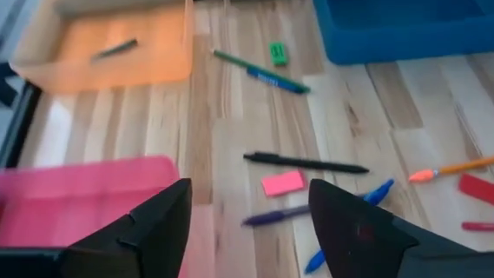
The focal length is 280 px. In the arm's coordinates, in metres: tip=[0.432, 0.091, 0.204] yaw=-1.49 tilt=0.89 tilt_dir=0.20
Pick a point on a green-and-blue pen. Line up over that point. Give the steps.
Green-and-blue pen: pixel (260, 72)
Spot straight below the gripper: (272, 265)
Offset right in the image ≈ 0.004 m
Offset up in the image ≈ 0.261 m
Image right, in the arm's axes = (cos(yaw), sin(yaw)) = (cos(-1.49), sin(-1.49)) = (0.081, -0.997)
Image up, in the arm's axes = (-sin(yaw), cos(yaw)) = (0.997, 0.081)
Move = offset right · image right + offset up · image up = 0.004 · (0.081, -0.997) + 0.261 · (0.997, 0.081) = (0.261, 0.017) m
New position = tip + move = (0.432, 0.091) + (0.261, 0.017) = (0.693, 0.108) m
Length of the move = √(0.261² + 0.017²) = 0.262 m
Lined up to begin with (within 0.02 m)? 0.262 ≥ 0.02, so no
